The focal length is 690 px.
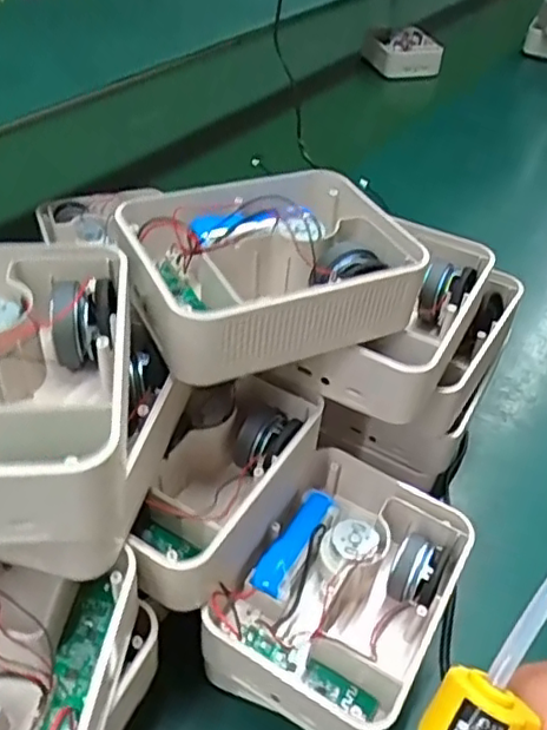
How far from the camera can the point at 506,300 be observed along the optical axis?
446 mm

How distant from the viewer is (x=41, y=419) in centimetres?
23.0

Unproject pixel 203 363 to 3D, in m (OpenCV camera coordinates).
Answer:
(-0.030, -0.001, 0.294)

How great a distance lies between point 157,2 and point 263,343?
1.427 m

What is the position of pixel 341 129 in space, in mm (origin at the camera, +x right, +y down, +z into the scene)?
(117, -409, 1203)

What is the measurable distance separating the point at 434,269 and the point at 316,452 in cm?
12.4

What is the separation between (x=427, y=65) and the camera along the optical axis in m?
1.078

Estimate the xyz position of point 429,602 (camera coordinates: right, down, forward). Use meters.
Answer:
(0.077, 0.116, 0.343)

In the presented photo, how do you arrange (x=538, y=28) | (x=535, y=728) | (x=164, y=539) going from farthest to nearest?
1. (x=538, y=28)
2. (x=164, y=539)
3. (x=535, y=728)

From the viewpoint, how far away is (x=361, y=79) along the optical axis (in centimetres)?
112.7

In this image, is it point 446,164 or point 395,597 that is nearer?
point 395,597

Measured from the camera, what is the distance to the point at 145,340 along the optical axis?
0.321 m

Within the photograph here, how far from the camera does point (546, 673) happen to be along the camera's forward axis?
0.931 feet

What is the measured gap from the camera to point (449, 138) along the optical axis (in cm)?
116.3

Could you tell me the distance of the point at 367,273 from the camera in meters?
0.303

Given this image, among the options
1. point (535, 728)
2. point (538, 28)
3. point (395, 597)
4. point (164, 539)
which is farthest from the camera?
point (538, 28)

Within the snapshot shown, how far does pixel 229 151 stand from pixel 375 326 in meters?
0.761

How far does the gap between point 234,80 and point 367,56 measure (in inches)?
9.85

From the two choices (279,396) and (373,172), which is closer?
(279,396)

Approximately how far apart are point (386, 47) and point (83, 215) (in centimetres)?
64.5

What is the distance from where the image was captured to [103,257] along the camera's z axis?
29.4 cm

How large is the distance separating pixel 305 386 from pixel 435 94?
0.898 m

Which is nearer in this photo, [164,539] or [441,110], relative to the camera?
[164,539]
